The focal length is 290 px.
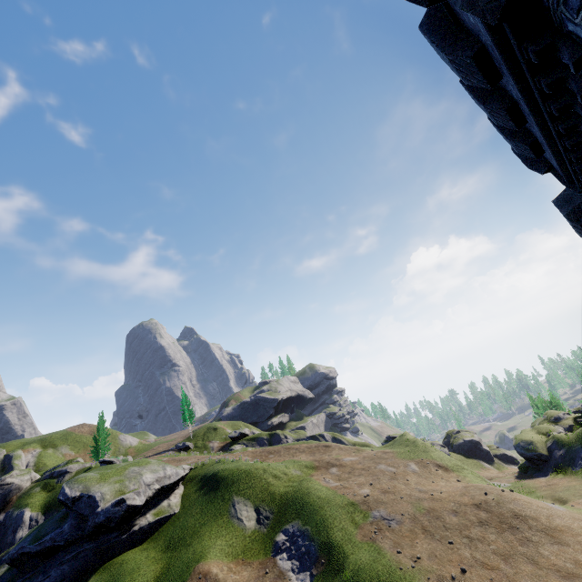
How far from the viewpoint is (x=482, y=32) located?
5176 mm

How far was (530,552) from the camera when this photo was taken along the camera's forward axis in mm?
15258

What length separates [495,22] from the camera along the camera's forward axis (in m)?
4.06

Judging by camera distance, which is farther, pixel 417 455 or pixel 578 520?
pixel 417 455

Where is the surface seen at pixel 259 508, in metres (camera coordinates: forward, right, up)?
(26.80, -2.89, -20.06)

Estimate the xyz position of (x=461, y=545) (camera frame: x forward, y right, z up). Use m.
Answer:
(16.80, 9.84, -14.67)

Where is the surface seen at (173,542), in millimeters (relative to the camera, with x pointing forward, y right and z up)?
(25172, -10187, -21750)

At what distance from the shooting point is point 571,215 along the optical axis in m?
17.7

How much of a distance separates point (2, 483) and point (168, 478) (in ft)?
88.0

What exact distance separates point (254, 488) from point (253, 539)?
4.69 m

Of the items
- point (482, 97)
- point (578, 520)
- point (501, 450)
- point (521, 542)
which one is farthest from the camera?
point (501, 450)

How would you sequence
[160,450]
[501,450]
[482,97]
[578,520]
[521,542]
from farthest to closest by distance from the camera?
[160,450] → [501,450] → [578,520] → [521,542] → [482,97]

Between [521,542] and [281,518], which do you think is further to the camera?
[281,518]

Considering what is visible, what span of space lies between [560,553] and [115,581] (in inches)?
1164

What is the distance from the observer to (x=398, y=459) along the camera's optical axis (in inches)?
1159

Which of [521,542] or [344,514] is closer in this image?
[521,542]

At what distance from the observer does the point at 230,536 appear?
24391 mm

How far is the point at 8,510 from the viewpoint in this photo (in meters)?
35.9

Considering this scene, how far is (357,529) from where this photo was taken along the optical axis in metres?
20.6

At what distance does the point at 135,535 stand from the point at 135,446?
146 ft

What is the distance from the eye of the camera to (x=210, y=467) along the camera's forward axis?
34812mm

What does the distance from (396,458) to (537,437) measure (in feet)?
57.4

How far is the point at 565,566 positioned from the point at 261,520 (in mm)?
20852
